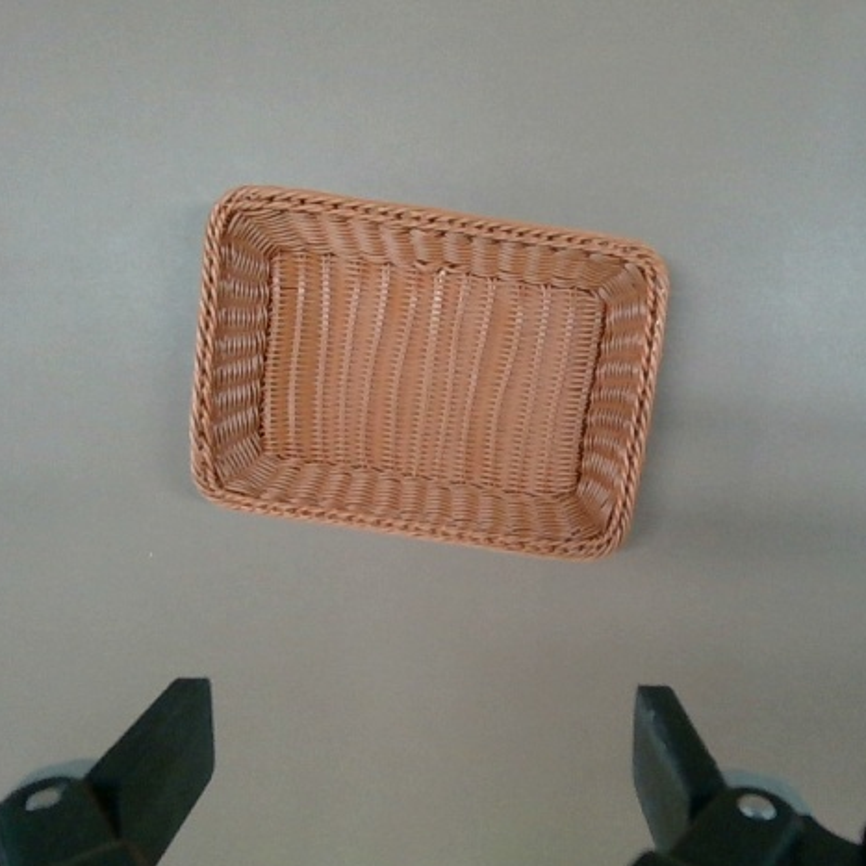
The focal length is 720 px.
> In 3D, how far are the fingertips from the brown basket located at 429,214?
43.1 centimeters
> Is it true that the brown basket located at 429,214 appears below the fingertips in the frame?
no
